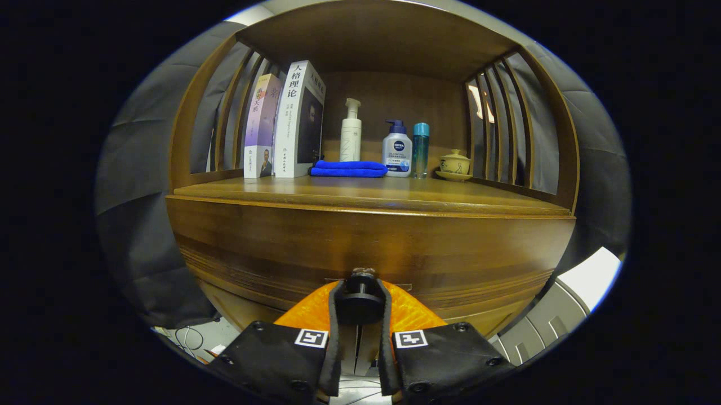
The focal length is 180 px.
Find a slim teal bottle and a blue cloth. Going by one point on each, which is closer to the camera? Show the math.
Slim teal bottle: at (421, 130), depth ≈ 34.7 cm
Blue cloth: at (331, 169), depth ≈ 30.8 cm
Compare the depths: 30.8 < 34.7
Closer to the camera: blue cloth
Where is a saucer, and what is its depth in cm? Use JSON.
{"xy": [452, 176], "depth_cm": 37.2}
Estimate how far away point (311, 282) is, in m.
0.145
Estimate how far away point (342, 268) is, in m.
0.140
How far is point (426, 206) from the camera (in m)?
0.126
